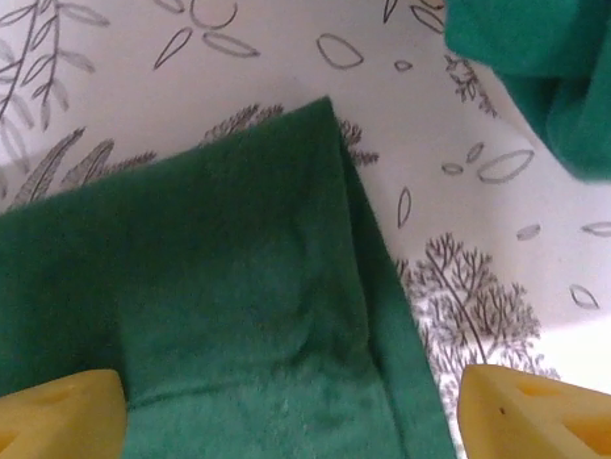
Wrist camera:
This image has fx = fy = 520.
- Checking alignment with the green cloth at (222, 274): does the arm go left or right?
1. right
2. left
- 2
- camera to the green cloth at (222, 274) distance pls
1. 10 cm
2. 6 cm
- 1
